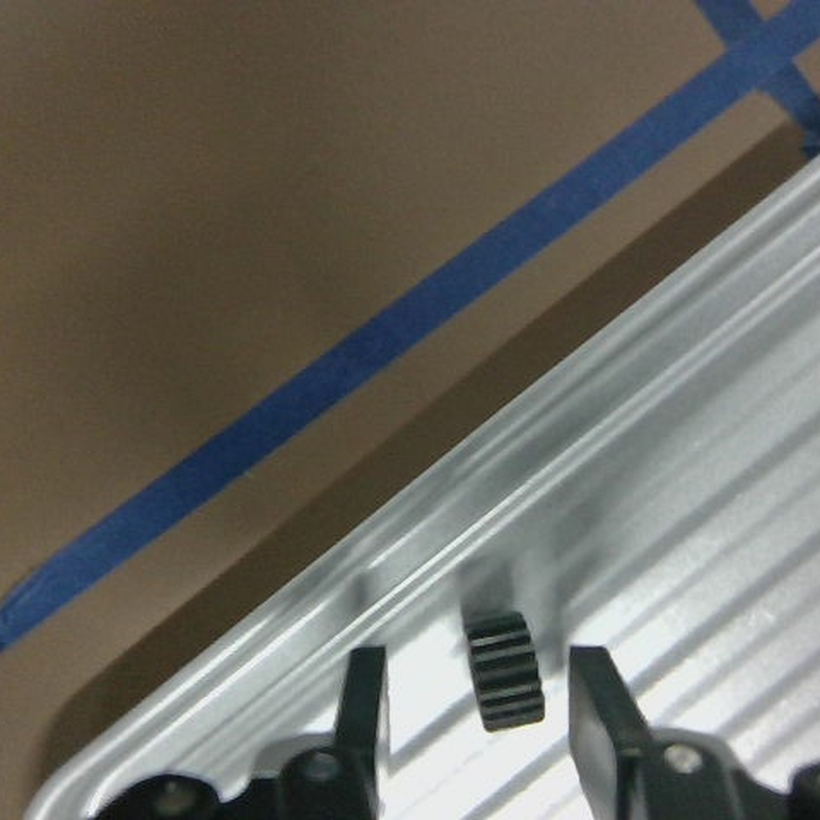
Q: If air were blown at the ribbed silver metal tray at (720, 496) from the photo's middle outward, which way would the ribbed silver metal tray at (720, 496) be pushed, right or left? Return JSON.
A: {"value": "right"}
Q: Measuring sideways from the ribbed silver metal tray at (720, 496), which edge of the frame, left or right, could a ruler reach in the shortest distance? Return JSON.
A: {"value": "right"}
